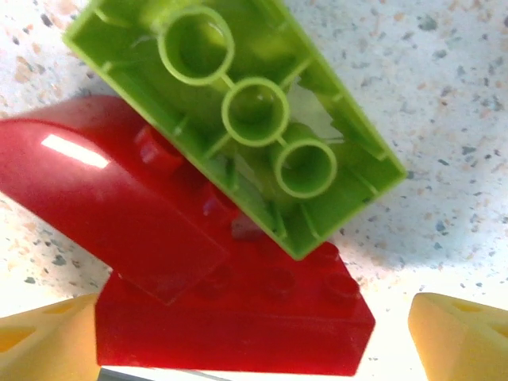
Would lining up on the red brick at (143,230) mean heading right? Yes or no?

No

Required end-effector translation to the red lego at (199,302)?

0.6 inches left, 0.7 inches up and 0.6 inches back

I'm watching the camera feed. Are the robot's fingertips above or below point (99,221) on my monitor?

Below

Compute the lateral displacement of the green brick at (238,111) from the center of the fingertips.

0.2 inches left

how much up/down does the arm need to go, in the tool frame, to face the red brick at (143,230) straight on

1.6 inches up

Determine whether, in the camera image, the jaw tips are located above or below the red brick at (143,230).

Below

